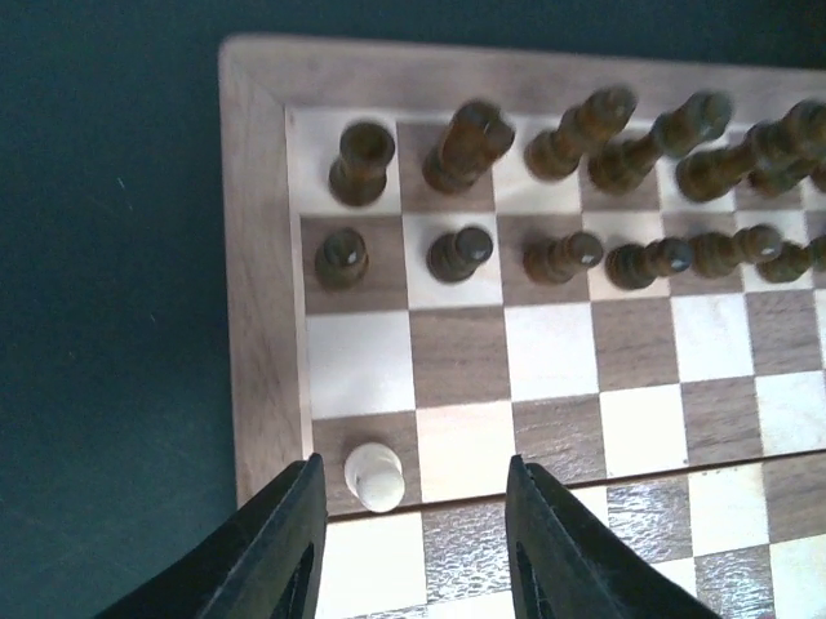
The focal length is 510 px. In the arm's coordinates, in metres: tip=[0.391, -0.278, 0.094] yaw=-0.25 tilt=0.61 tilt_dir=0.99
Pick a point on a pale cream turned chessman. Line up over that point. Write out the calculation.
Pale cream turned chessman: pixel (374, 477)
Spot straight below the gripper: (387, 456)
Error right in the picture ≈ -0.003 m
Error up in the picture ≈ -0.004 m
Picture right, in the arm's axes = (cos(yaw), sin(yaw)) = (cos(-0.25), sin(-0.25)) = (0.969, -0.247)
Picture up, in the arm's axes = (-sin(yaw), cos(yaw)) = (0.247, 0.969)
Move = error right × picture right + error up × picture up = -0.003 × (0.969, -0.247) + (-0.004) × (0.247, 0.969) = (-0.004, -0.003) m
Target = tip + move = (0.391, -0.278) + (-0.004, -0.003) = (0.387, -0.281) m
Distance to move = √((-0.004)² + (-0.003)²) = 0.005 m
Lined up already (within 0.02 m)? 0.005 < 0.02, so yes
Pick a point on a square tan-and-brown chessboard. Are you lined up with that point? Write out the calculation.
Square tan-and-brown chessboard: pixel (669, 399)
Spot straight below the gripper: (387, 456)
Error right in the picture ≈ 0.099 m
Error up in the picture ≈ 0.014 m
Picture right, in the arm's axes = (cos(yaw), sin(yaw)) = (cos(-0.25), sin(-0.25)) = (0.969, -0.247)
Picture up, in the arm's axes = (-sin(yaw), cos(yaw)) = (0.247, 0.969)
Move = error right × picture right + error up × picture up = 0.099 × (0.969, -0.247) + 0.014 × (0.247, 0.969) = (0.099, -0.011) m
Target = tip + move = (0.391, -0.278) + (0.099, -0.011) = (0.490, -0.289) m
Distance to move = √(0.099² + (-0.011)²) = 0.100 m
Lined up (within 0.02 m)? 0.100 ≥ 0.02, so no
